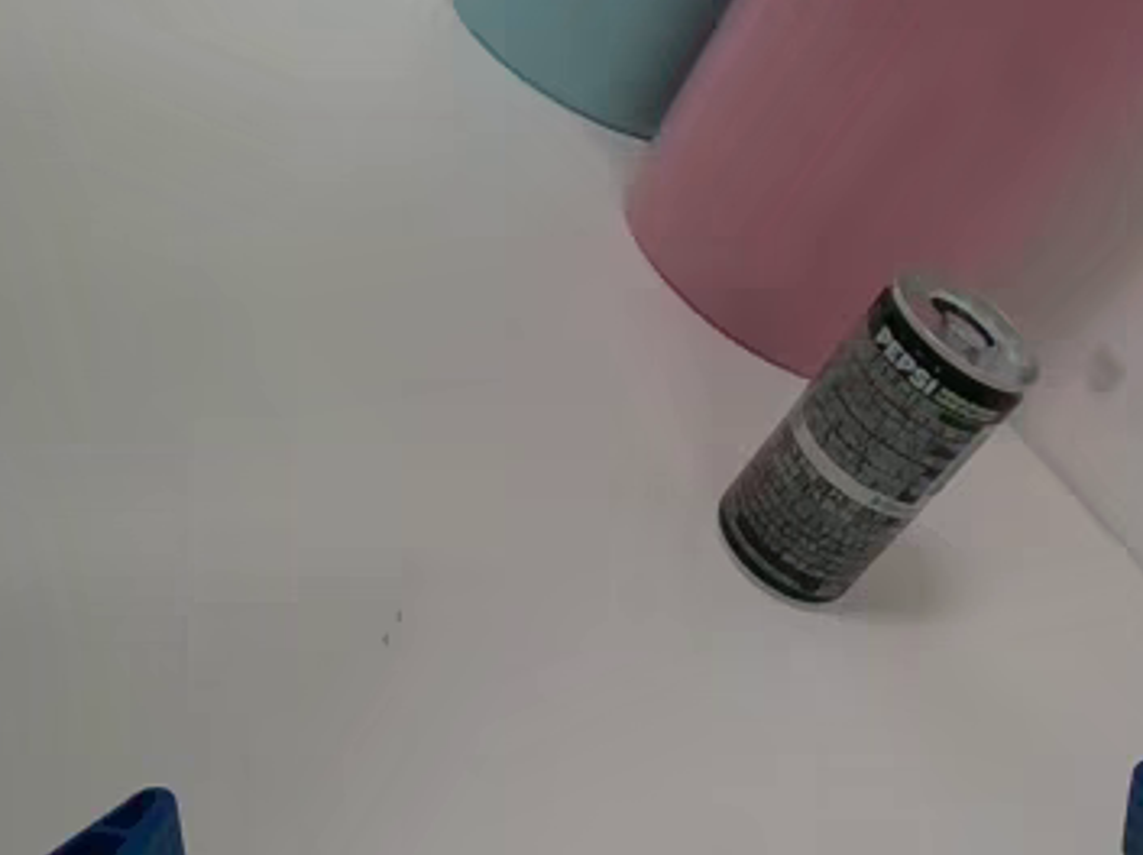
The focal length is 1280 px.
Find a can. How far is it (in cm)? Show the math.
Position in the image: (872, 448)
Endpoints: (763, 585), (982, 309)
Apparent span = √((982 - 763)² + (585 - 309)²) = 352 px
Actual span ≈ 11.0 cm
Distance from the camera = focal length × actual span / apparent span = 1280 × 11.0 / 352 = 40.0 cm
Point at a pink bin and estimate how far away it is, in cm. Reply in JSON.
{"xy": [924, 59], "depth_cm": 44.4}
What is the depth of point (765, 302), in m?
0.51
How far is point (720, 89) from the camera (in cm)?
49.4
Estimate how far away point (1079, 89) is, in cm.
45.2
